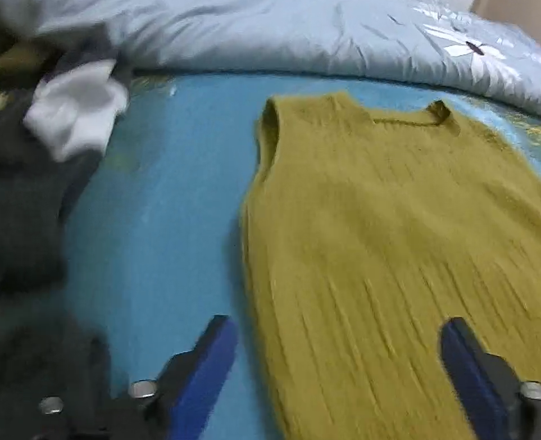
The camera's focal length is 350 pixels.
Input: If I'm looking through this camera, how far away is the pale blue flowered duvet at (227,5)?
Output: 485mm
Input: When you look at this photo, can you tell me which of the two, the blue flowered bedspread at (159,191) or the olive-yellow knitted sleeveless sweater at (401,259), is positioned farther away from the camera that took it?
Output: The blue flowered bedspread
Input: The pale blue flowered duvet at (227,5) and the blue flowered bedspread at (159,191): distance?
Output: 367mm
